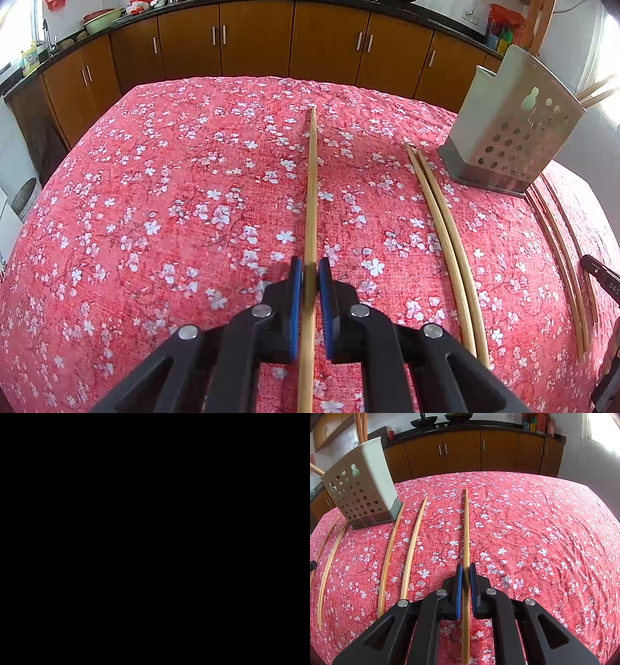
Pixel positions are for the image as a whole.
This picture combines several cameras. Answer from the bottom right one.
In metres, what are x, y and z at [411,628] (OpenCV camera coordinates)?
(-0.032, 0.054, 0.055)

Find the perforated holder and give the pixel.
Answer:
(362,490)

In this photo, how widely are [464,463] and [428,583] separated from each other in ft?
4.37

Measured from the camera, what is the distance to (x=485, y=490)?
0.24m

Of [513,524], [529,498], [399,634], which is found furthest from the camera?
[529,498]

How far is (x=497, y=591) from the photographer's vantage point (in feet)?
0.24

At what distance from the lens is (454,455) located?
1068mm

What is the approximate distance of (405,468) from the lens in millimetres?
1070

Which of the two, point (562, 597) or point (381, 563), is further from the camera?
point (381, 563)

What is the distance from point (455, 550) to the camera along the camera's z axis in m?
0.15

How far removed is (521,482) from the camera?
265mm

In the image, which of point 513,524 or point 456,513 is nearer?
point 513,524

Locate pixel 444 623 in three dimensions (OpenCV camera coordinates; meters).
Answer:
(-0.019, 0.079, 0.097)

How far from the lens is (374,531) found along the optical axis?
18.2 centimetres

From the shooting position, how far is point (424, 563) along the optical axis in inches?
5.49

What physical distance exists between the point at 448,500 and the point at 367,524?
0.550 feet

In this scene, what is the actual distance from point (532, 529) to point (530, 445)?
1483mm

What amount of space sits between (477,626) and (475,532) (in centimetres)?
11.5
